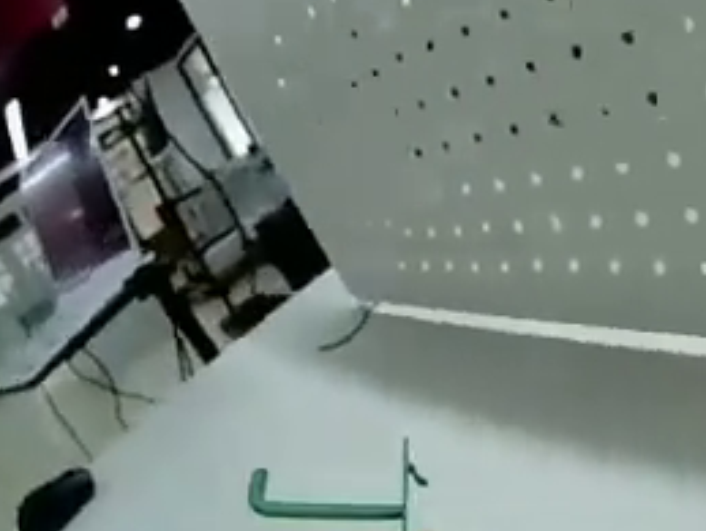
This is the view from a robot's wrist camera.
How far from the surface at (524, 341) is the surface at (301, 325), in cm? 28.4 centimeters
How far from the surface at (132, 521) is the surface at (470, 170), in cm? 35.5 centimeters
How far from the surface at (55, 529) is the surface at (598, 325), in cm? 47.7 centimeters
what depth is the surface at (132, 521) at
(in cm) 39.4 centimeters
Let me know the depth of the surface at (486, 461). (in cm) 26.7 centimeters
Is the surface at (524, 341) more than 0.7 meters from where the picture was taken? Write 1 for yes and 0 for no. 0
